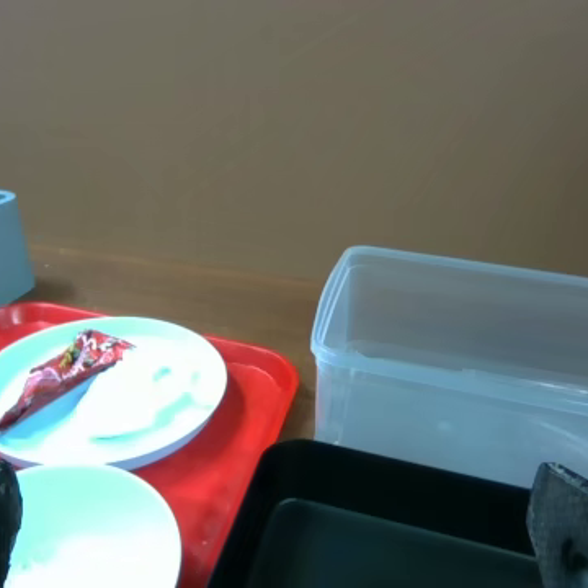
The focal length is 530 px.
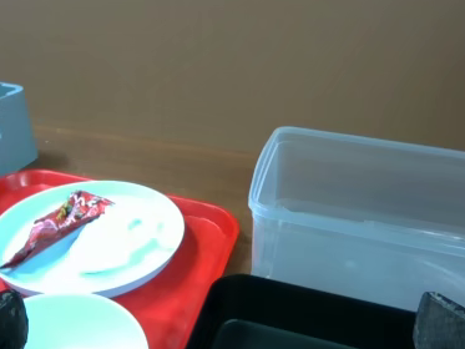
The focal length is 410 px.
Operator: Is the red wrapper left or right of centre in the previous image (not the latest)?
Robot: left
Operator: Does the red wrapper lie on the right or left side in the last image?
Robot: left
